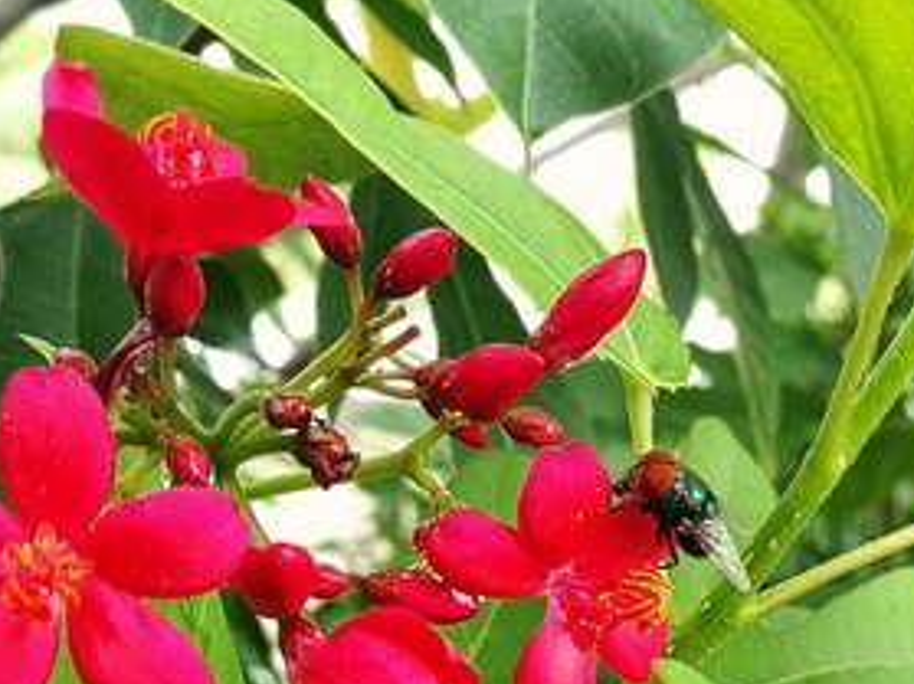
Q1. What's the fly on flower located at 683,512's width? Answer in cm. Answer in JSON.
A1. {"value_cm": 0.5}

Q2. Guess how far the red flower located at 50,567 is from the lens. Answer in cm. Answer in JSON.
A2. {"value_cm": 18.2}

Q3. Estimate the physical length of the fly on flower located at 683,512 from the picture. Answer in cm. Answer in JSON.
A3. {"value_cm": 1.1}

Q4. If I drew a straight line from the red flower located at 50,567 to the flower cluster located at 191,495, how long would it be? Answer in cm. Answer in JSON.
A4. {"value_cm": 0.9}

